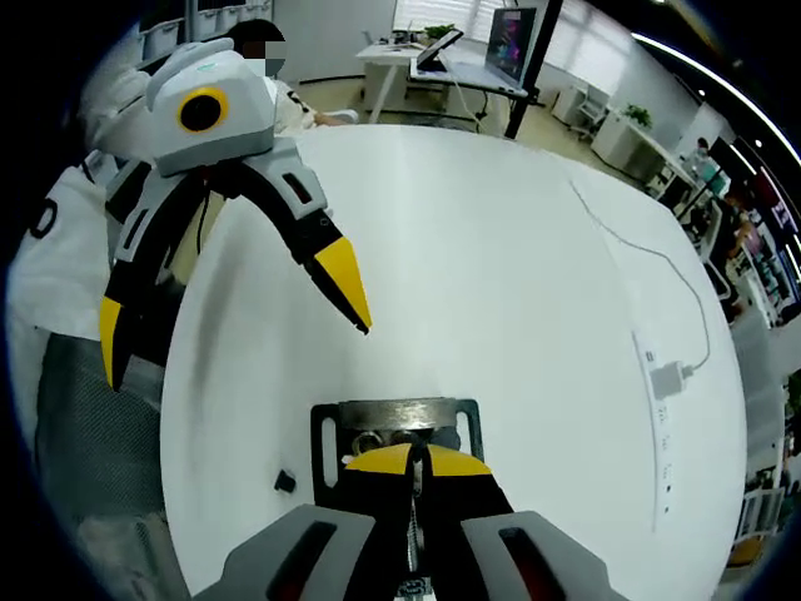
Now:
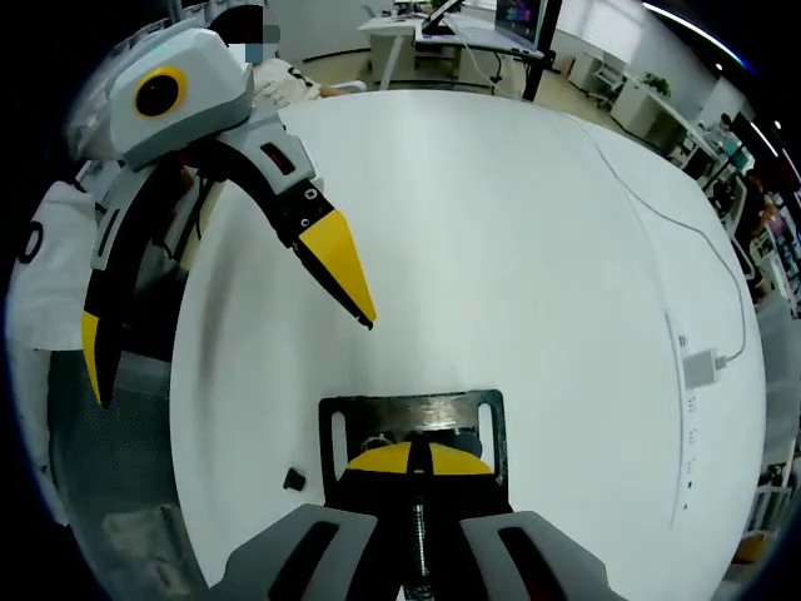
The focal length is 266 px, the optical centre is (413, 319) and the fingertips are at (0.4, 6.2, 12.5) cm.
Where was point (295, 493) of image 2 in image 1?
[285, 495]
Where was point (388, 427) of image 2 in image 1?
[377, 426]
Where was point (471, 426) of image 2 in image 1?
[450, 425]
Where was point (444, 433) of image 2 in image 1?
[427, 432]
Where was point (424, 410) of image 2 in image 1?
[409, 411]
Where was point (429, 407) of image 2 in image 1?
[414, 409]
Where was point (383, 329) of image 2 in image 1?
[373, 341]
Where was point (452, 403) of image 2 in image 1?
[433, 405]
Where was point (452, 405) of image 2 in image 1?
[433, 407]
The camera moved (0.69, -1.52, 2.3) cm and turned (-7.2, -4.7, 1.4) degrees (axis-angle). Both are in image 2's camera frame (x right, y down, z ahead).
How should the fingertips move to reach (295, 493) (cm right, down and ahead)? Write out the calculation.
Match in image 1: (285, 495)
Lens distortion: large, but it mostly cancels out here
Corrected for the turn = (285, 495) rotated by (7.2, 4.7, -1.4) degrees = (322, 448)
Shift in y = 448 − 493 = -45 px
Pixels from centre = 448 − 319 = 129 px
Depth = (focal length × move down − pixels from centre × move ahead) / shift = (266 × (-1.52) − 129 × 2.3) / (-45) = (-404.32 − 296.7) / (-45) = -701.02 / (-45) = 15.6 cm
Right of the camera ≈ -9.0 cm
Down from the camera ≈ 13.2 cm
From the fingertips = (right, down, depth) − fingertips = (-9.0, 13.2, 15.6) − (0.4, 6.2, 12.5) = (-9.4, 7.0, 3.1) cm
Is that point where the fingertips would close? no
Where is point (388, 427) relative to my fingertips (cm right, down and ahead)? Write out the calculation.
Match in image 1: (377, 426)
Lens distortion: small
Corrected for the turn = (377, 426) rotated by (7.2, 4.7, -1.4) degrees = (402, 389)
Shift in y = 389 − 427 = -38 px
Pixels from centre = 389 − 319 = 70 px
Depth = (focal length × move down − pixels from centre × move ahead) / shift = (266 × (-1.52) − 70 × 2.3) / (-38) = (-404.32 − 161) / (-38) = -565.32 / (-38) = 14.9 cm
Right of the camera ≈ -1.5 cm
Down from the camera ≈ 6.4 cm
From the fingertips = (right, down, depth) − fingertips = (-1.5, 6.4, 14.9) − (0.4, 6.2, 12.5) = (-1.9, 0.2, 2.4) cm
Is that point where the fingertips would close? no
